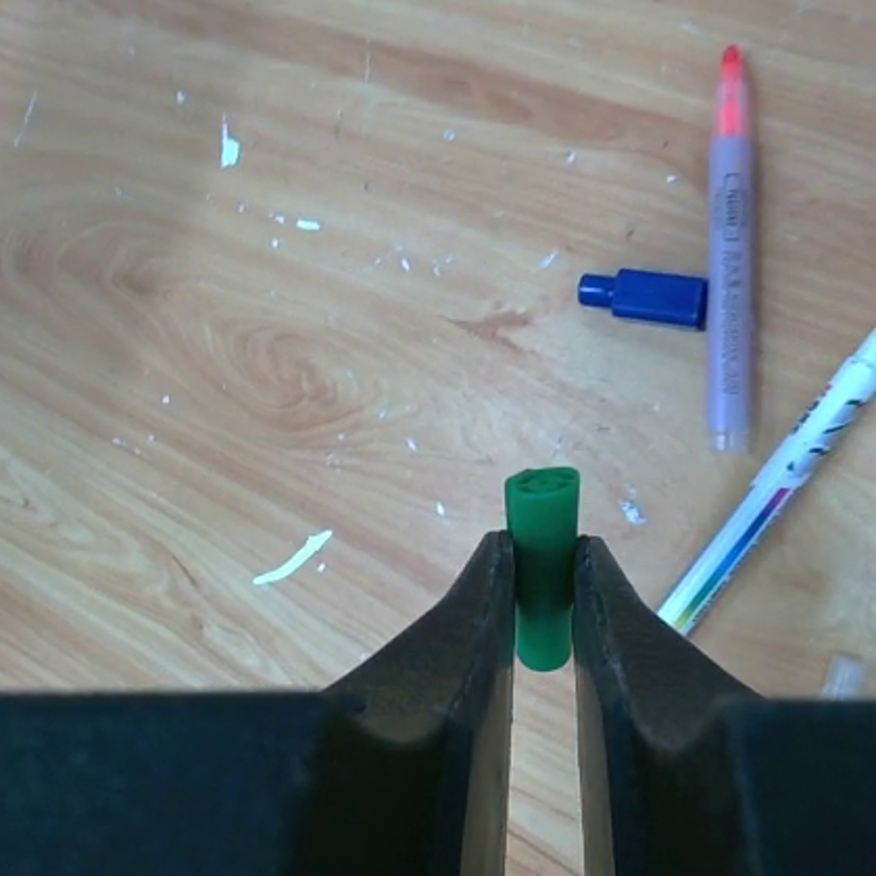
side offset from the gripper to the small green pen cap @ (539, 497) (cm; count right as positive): 0.4
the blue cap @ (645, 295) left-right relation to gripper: right
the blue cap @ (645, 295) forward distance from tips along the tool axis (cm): 8.5
